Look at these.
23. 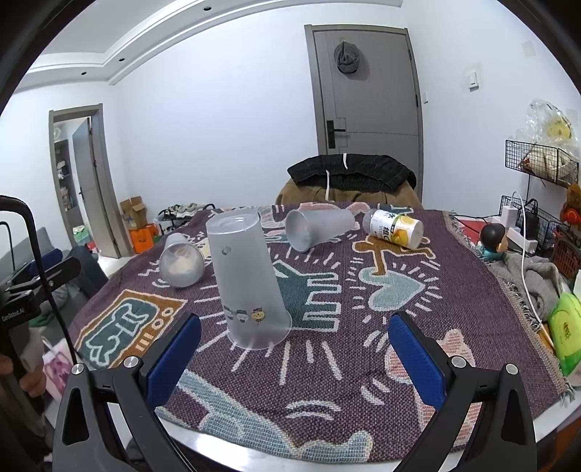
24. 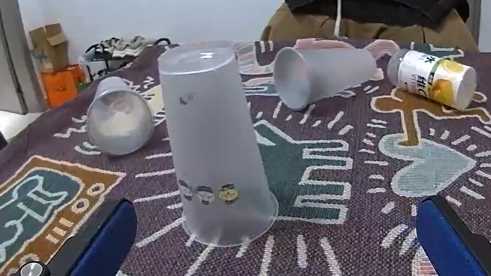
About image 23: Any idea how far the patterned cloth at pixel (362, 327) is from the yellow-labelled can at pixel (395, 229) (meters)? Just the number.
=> 0.24
